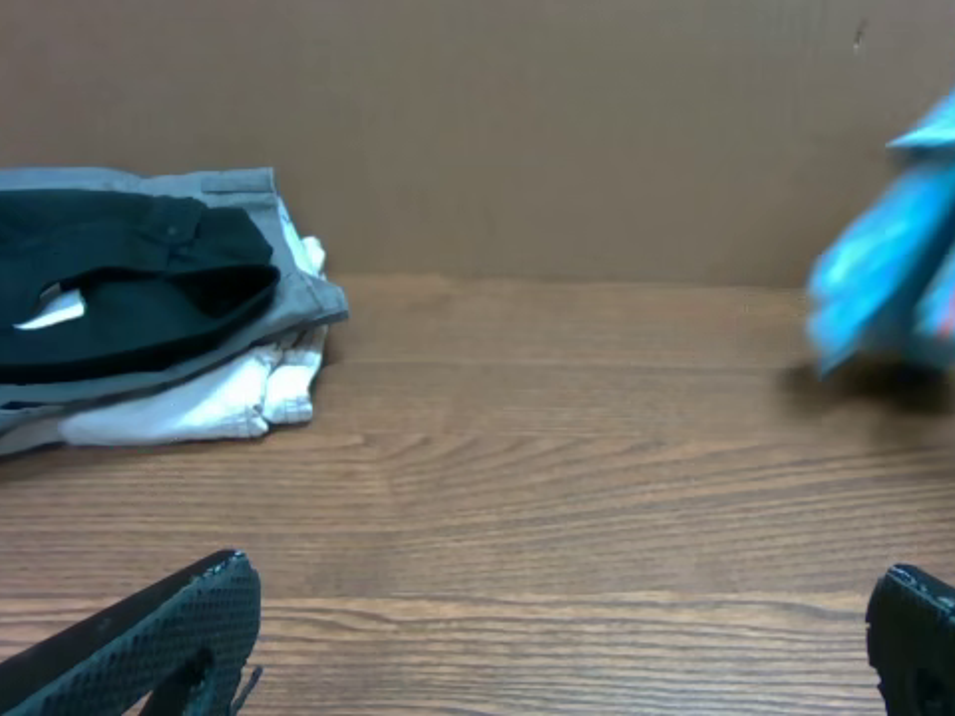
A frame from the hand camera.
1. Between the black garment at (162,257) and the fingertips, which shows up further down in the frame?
The fingertips
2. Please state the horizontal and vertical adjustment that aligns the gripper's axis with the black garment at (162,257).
Left 9.3 inches, down 1.5 inches
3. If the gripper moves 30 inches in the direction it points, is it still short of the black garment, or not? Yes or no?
No
